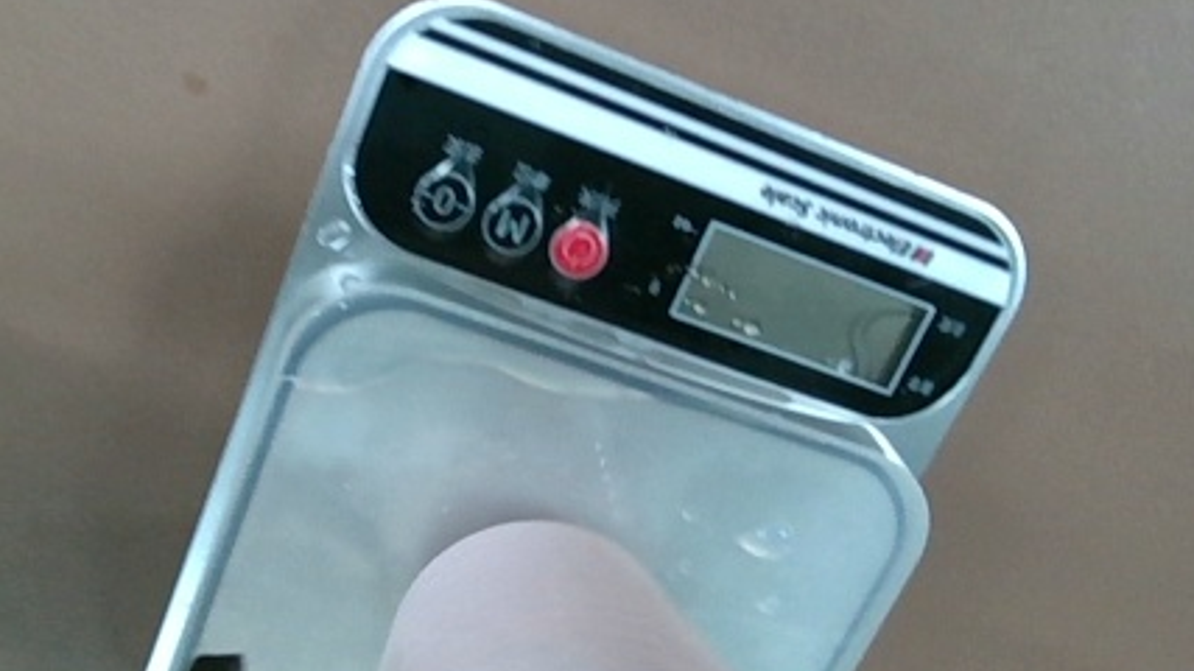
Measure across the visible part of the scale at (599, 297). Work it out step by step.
Real span ~ 14.6 cm
Opposite edges: (248, 389), (870, 634)
Span in pixels = sqrt((870 - 248)**2 + (634 - 389)**2) = 669 px
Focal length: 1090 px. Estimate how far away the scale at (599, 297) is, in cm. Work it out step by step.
Depth = focal length * real span / span in pixels = 1090 * 14.6 / 669 = 23.8 cm
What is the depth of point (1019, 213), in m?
0.246
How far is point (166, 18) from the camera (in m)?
0.219
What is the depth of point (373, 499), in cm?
22.1
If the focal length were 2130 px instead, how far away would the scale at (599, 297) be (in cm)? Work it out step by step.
Depth = focal length * real span / span in pixels = 2130 * 14.6 / 669 = 46.5 cm
